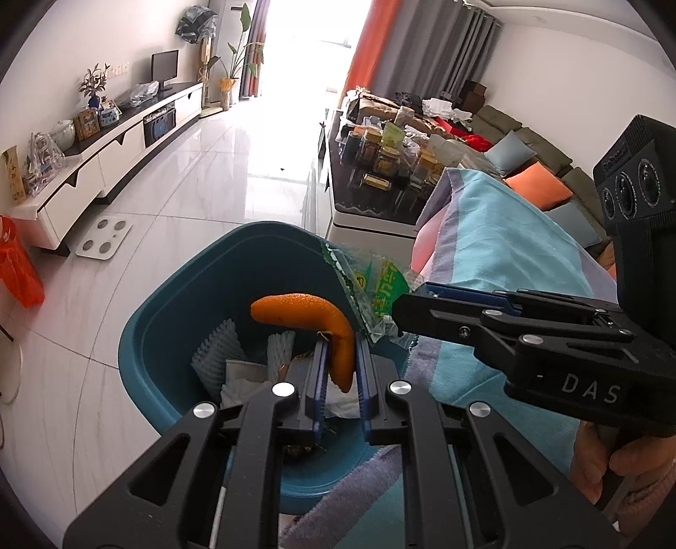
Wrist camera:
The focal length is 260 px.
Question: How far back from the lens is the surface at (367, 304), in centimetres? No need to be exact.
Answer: 12 centimetres.

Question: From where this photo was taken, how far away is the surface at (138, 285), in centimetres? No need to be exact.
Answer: 82 centimetres.

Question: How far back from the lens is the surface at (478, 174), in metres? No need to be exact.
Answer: 0.34 metres.

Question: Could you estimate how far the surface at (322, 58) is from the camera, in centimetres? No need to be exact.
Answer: 267 centimetres.

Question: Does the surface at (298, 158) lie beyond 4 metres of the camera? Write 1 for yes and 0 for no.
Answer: 0

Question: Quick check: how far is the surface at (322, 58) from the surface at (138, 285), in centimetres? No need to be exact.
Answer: 356 centimetres.

